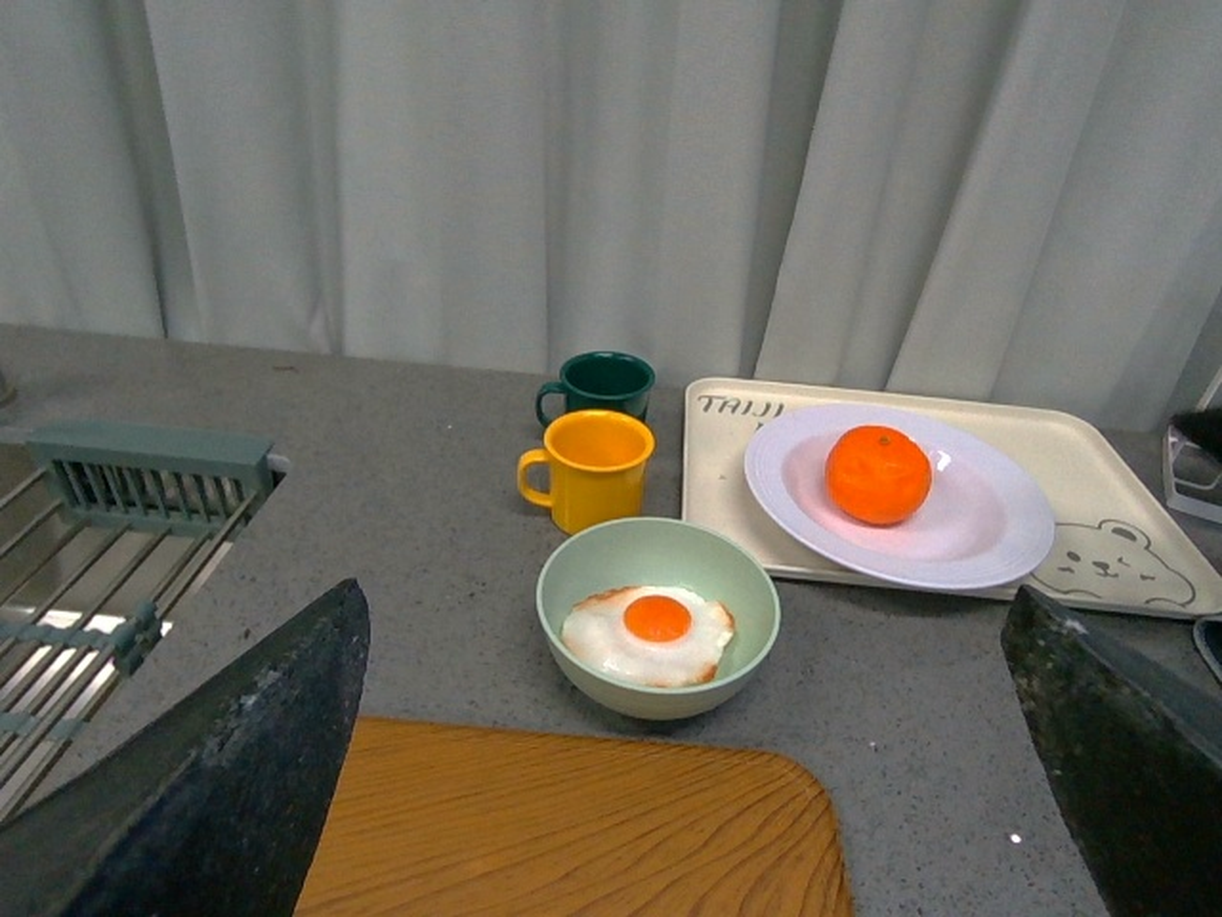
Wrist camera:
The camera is 34.6 centimeters above the counter.
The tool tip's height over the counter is 27.5 centimeters.
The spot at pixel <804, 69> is 28.7 centimeters above the counter.
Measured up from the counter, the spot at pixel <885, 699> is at 0.0 centimeters.
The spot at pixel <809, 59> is 29.4 centimeters above the counter.
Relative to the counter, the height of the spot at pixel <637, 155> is 21.5 centimeters.
